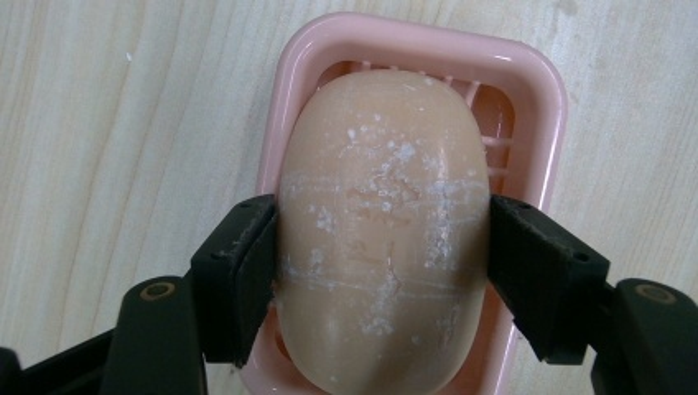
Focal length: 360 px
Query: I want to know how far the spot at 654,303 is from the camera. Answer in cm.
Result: The camera is separated from the spot at 654,303 by 6 cm.
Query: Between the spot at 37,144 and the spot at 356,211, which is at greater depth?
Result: In terms of distance to the camera, between the spot at 37,144 and the spot at 356,211 the larger belongs to the spot at 37,144.
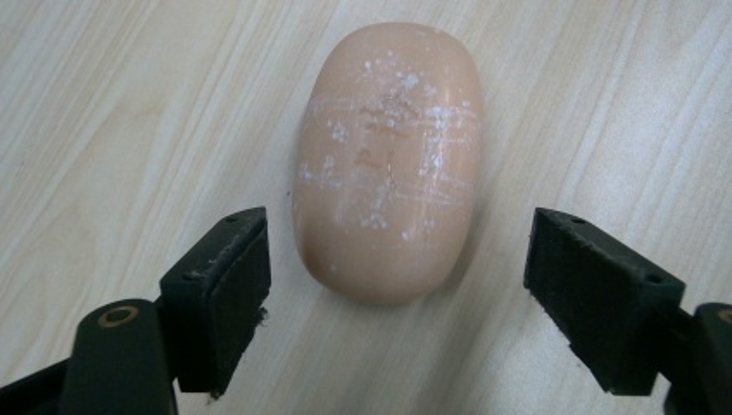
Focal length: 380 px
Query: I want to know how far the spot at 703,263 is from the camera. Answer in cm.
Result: The camera is separated from the spot at 703,263 by 12 cm.
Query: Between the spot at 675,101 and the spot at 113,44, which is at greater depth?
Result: In terms of distance to the camera, between the spot at 675,101 and the spot at 113,44 the larger belongs to the spot at 113,44.
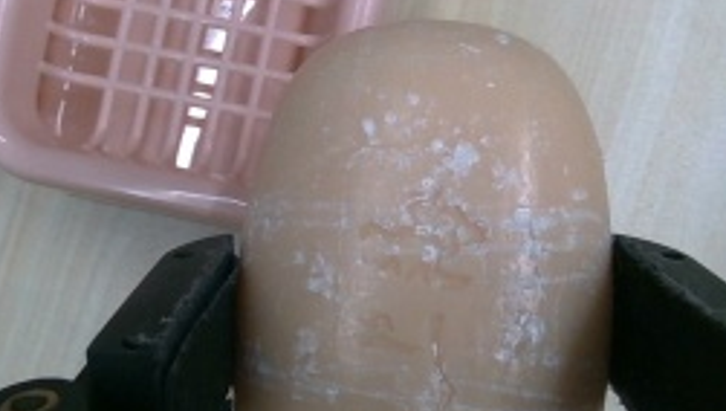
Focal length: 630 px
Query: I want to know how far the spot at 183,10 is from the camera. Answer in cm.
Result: The camera is separated from the spot at 183,10 by 16 cm.
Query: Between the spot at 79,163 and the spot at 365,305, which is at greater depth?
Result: In terms of distance to the camera, between the spot at 79,163 and the spot at 365,305 the larger belongs to the spot at 79,163.
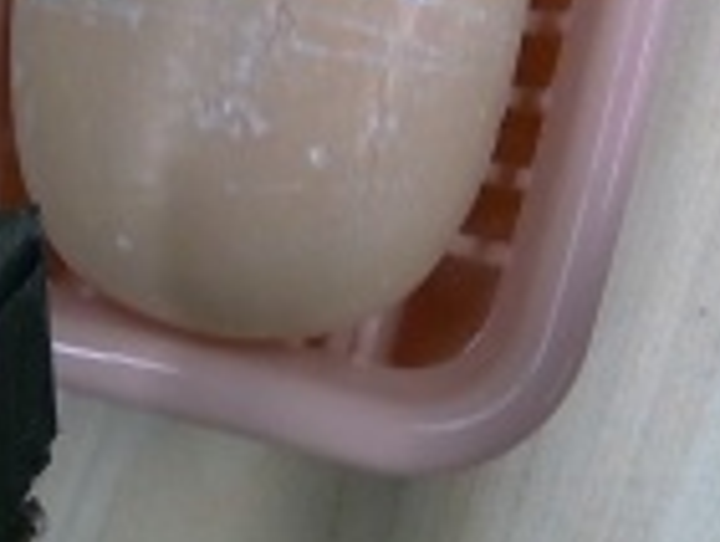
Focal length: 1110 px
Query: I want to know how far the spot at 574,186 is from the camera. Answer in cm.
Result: The camera is separated from the spot at 574,186 by 12 cm.
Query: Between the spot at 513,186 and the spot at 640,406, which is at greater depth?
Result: In terms of distance to the camera, between the spot at 513,186 and the spot at 640,406 the larger belongs to the spot at 640,406.
